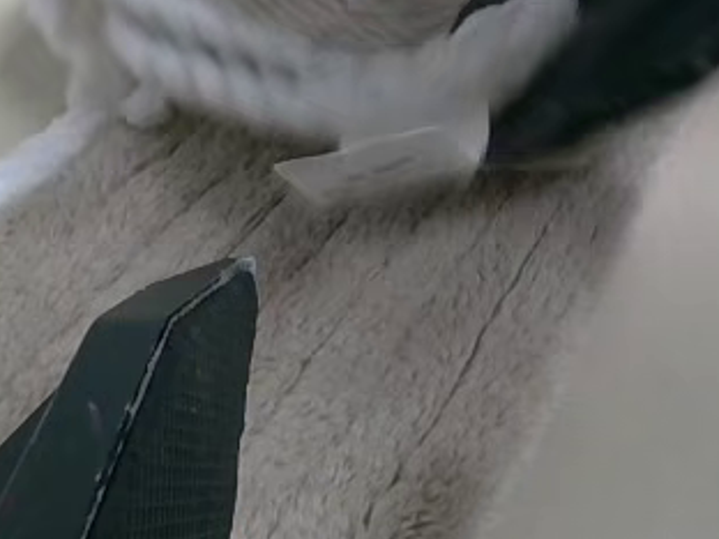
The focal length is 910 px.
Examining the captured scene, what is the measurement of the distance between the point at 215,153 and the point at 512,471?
8.1 cm

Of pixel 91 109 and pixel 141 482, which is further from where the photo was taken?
pixel 91 109

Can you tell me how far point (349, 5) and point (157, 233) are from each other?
0.185 ft

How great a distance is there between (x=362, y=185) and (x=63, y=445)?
9.6 cm

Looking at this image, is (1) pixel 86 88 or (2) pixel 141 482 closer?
(2) pixel 141 482

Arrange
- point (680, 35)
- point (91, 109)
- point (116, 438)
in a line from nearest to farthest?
point (116, 438) < point (680, 35) < point (91, 109)

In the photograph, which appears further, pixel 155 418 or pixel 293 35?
pixel 293 35

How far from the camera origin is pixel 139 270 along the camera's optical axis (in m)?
0.16

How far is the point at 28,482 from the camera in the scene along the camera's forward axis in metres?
0.07

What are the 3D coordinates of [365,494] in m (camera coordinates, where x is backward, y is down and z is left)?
(-0.141, 0.034, -0.001)

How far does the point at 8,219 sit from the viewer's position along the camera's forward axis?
0.17 m

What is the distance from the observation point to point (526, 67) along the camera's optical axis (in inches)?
5.78

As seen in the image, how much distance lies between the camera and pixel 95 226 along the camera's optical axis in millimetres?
165

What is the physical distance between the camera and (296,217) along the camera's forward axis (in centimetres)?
17.0

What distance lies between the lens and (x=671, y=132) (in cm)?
19.6

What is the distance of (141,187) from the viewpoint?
171 mm

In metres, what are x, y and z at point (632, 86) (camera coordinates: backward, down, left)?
(-0.141, -0.029, -0.044)

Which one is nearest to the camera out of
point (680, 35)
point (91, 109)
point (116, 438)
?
point (116, 438)

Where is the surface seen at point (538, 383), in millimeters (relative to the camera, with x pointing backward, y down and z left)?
(-156, 19, -31)

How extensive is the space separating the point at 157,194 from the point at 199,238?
1.3 cm

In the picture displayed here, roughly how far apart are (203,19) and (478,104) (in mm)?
54

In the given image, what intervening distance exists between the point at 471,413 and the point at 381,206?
4.5 cm

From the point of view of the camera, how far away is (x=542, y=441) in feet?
0.49
